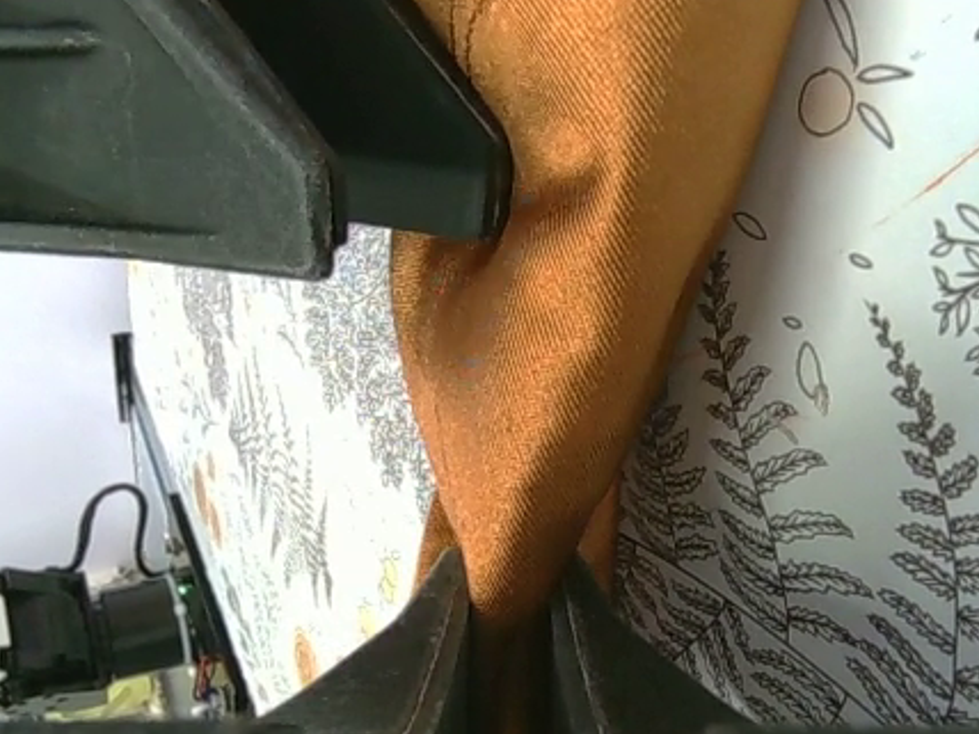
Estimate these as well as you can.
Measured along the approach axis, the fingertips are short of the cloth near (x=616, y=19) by 13 mm.
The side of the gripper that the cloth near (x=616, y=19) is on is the right.
